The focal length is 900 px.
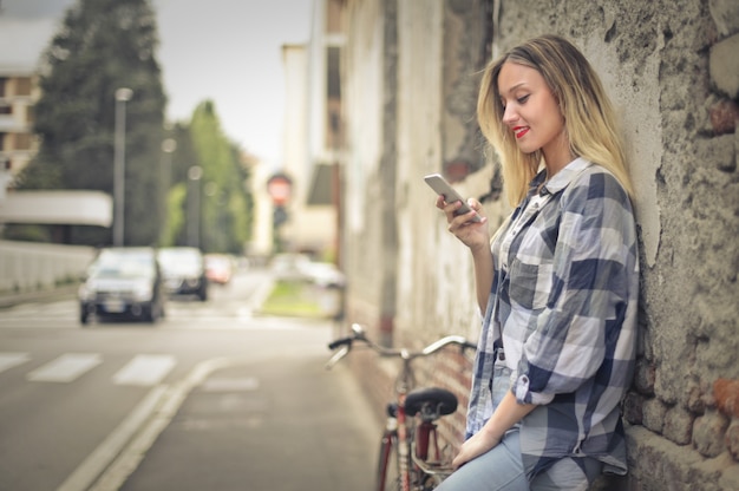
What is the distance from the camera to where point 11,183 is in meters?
10.8

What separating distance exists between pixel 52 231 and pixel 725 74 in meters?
19.7

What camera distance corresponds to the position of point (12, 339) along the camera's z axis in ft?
49.3

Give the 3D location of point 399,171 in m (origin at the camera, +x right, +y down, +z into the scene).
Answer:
(0.28, -0.69, 8.48)

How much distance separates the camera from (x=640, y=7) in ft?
8.73

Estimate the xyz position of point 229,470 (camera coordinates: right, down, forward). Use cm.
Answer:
(-101, 162, 651)

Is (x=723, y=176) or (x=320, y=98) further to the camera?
(x=320, y=98)

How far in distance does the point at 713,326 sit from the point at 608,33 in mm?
1113

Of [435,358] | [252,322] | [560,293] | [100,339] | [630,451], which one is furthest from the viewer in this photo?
[252,322]

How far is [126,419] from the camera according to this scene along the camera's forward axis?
8703mm

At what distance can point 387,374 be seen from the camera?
7.80 m

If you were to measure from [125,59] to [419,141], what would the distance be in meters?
26.6

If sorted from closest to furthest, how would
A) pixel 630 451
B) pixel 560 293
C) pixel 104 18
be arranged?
pixel 560 293 → pixel 630 451 → pixel 104 18

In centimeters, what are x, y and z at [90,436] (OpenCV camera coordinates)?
(-241, 164, 779)

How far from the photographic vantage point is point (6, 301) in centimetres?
1562

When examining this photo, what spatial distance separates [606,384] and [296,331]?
57.9ft

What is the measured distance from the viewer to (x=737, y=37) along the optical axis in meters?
2.10

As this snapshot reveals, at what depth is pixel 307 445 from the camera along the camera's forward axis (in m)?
7.47

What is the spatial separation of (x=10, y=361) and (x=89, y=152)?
17554mm

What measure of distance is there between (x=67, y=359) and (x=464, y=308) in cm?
946

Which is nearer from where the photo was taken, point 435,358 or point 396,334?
point 435,358

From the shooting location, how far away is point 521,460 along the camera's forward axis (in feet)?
7.36

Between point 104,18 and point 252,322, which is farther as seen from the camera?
point 104,18
